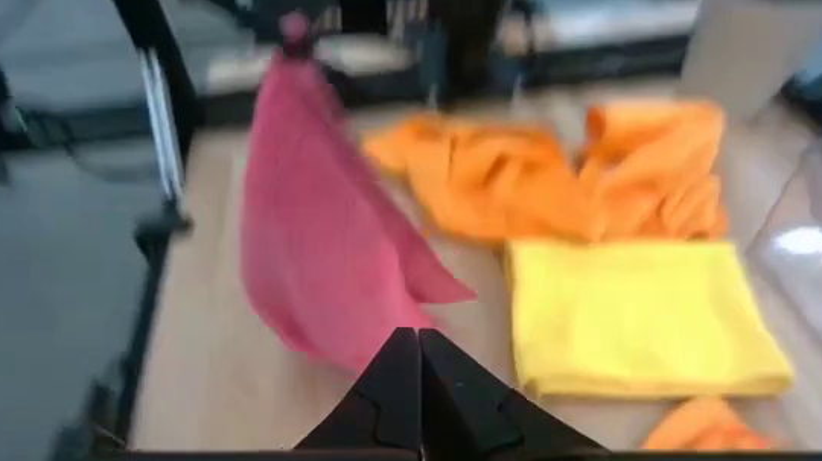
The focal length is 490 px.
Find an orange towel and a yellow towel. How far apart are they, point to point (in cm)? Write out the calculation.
Orange towel: at (500, 186), depth ≈ 50.8 cm
Yellow towel: at (640, 321), depth ≈ 40.1 cm
Offset across the image ≈ 15.5 cm
Depth offset = 50.8 - 40.1 = 10.7 cm
Distance = √(offset across the image² + depth offset²) = √(15.5² + 10.7²) = 18.8 cm
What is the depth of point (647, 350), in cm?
38.5
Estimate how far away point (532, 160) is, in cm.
52.7
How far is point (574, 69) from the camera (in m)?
0.64
